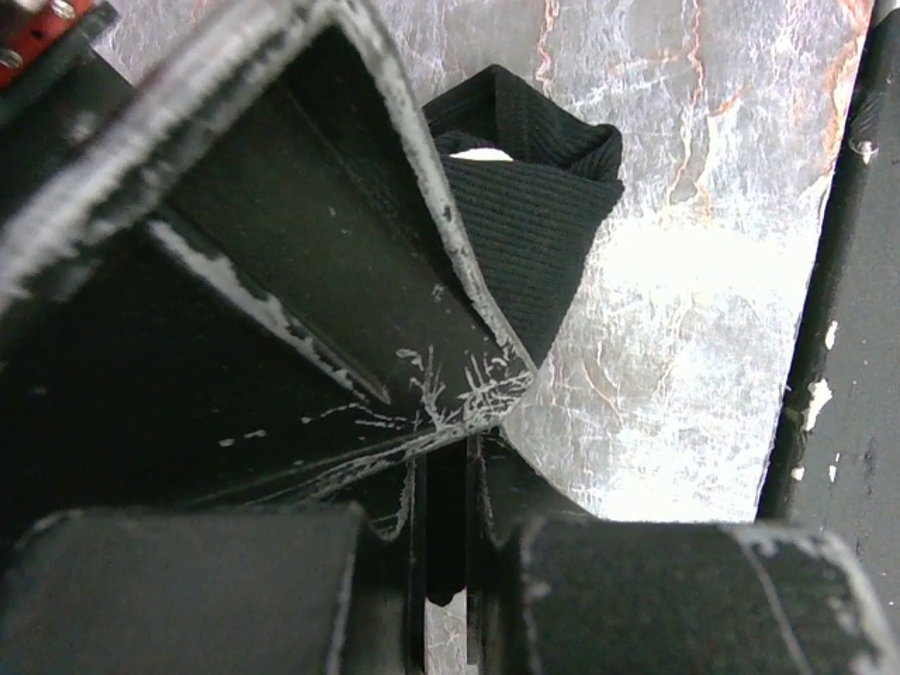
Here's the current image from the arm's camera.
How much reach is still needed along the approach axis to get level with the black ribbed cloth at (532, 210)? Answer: 2.2 cm
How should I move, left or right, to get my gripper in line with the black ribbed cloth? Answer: right
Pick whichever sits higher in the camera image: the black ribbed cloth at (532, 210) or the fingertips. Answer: the black ribbed cloth at (532, 210)
